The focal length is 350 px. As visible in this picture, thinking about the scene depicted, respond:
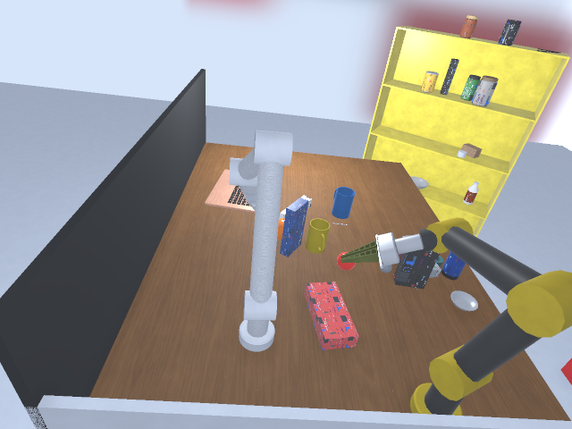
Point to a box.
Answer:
[293, 226]

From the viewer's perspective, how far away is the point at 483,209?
2.31 m

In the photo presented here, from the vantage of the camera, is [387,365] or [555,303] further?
[387,365]

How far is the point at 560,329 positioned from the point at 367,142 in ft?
6.56

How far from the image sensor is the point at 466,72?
2118mm

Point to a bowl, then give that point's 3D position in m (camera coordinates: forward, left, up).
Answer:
(464, 300), at (1.153, -0.580, -0.281)

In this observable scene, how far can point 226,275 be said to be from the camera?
3.694 feet

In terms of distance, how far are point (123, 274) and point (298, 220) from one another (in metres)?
0.56

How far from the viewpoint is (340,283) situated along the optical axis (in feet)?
3.79

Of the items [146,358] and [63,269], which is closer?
[63,269]

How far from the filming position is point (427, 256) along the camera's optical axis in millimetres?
1107

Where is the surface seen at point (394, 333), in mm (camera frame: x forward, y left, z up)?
(1012, -310, -341)

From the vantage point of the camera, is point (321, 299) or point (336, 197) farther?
point (336, 197)

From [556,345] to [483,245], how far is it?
2.12m

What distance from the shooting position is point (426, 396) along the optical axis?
0.81 metres

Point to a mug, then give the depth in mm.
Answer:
(342, 202), 1440 mm

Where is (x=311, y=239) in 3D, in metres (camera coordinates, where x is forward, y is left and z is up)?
(1.247, -0.090, -0.086)

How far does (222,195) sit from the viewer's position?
59.19 inches

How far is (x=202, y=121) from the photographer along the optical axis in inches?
71.50

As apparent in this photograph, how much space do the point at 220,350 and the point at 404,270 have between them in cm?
62.4
